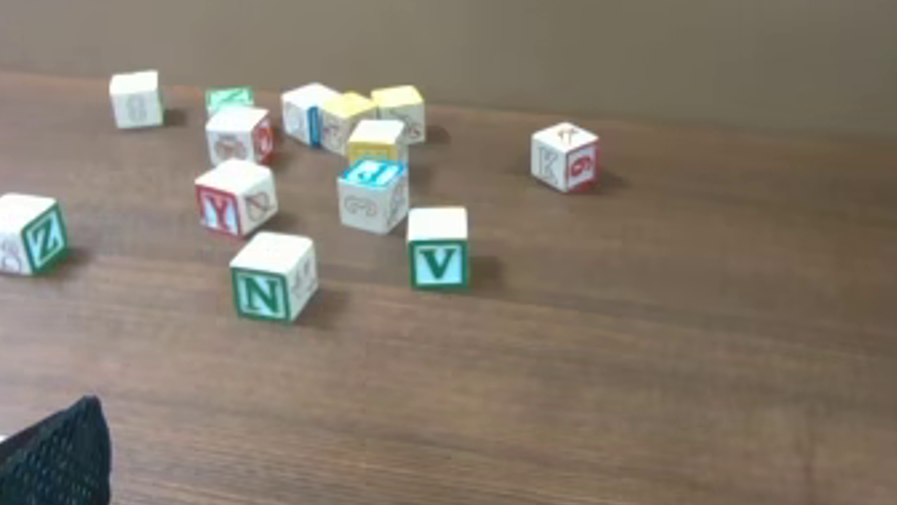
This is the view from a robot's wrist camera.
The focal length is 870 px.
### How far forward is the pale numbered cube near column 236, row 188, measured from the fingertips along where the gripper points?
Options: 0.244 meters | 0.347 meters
0.347 meters

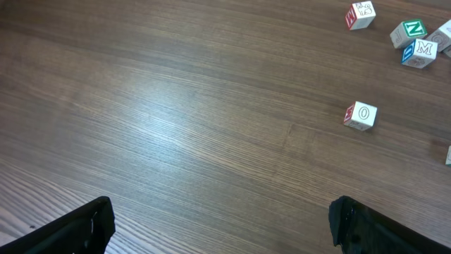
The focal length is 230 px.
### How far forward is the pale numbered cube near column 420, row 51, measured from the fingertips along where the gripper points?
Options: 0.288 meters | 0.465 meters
0.288 meters

